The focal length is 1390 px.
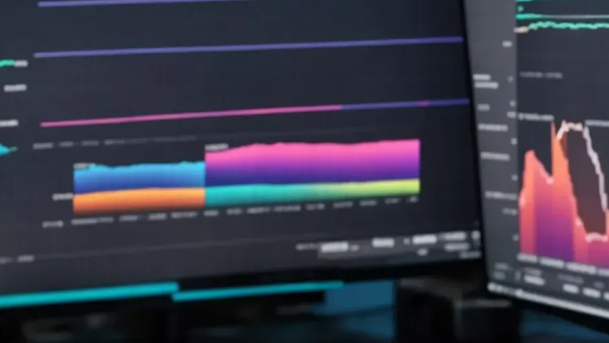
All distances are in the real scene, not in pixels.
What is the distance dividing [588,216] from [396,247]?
10.9 inches

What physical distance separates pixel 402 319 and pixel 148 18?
21.1 inches

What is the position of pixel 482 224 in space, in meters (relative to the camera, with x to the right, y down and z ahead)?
(0.21, 0.06, 1.66)

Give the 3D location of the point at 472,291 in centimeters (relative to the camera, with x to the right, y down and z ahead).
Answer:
(21, 15, 178)

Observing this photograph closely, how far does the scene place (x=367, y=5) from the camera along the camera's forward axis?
1.69 m

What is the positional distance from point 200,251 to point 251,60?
0.23m

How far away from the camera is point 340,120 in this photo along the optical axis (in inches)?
66.0

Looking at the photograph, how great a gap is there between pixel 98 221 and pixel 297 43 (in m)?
0.32

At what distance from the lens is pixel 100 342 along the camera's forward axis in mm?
1734

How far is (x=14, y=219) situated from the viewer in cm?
152

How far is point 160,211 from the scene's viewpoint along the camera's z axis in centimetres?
158

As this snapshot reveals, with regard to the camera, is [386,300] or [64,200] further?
[386,300]

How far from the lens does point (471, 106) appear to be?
1.66m

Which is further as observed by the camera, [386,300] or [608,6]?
[386,300]

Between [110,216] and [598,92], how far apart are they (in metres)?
0.55

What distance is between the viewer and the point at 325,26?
167 cm

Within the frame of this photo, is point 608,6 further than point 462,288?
No

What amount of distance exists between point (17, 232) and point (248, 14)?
373 millimetres

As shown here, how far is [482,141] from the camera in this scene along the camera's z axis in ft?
5.41

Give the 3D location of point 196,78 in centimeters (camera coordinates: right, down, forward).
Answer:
(-12, -11, 160)

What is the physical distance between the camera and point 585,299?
1.53 m
